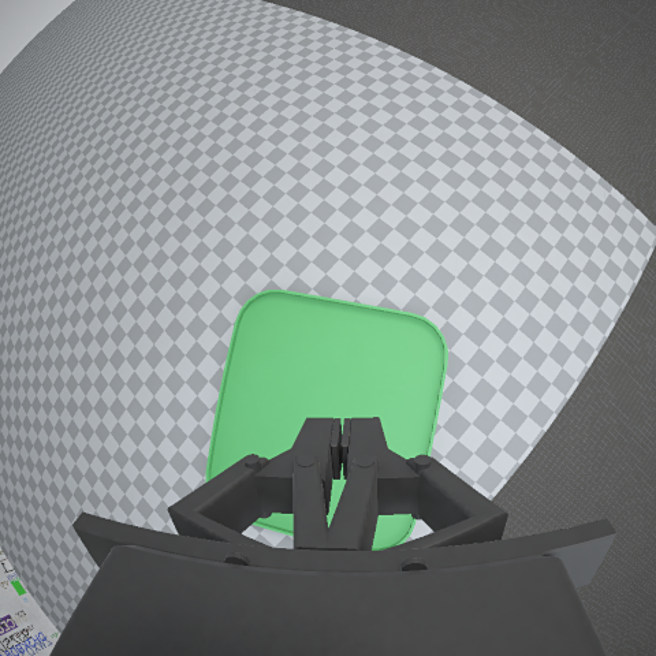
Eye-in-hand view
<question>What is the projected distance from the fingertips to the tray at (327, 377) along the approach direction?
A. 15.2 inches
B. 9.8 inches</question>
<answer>B. 9.8 inches</answer>
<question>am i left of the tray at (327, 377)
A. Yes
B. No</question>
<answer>B. No</answer>
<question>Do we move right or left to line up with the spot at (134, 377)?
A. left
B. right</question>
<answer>A. left</answer>
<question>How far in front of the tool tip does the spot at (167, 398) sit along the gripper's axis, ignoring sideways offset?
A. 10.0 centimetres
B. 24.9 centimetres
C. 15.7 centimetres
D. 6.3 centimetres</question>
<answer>B. 24.9 centimetres</answer>
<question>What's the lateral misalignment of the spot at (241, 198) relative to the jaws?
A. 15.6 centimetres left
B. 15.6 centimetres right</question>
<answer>A. 15.6 centimetres left</answer>
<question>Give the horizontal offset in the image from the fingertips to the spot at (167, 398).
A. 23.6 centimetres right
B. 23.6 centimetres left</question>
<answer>B. 23.6 centimetres left</answer>
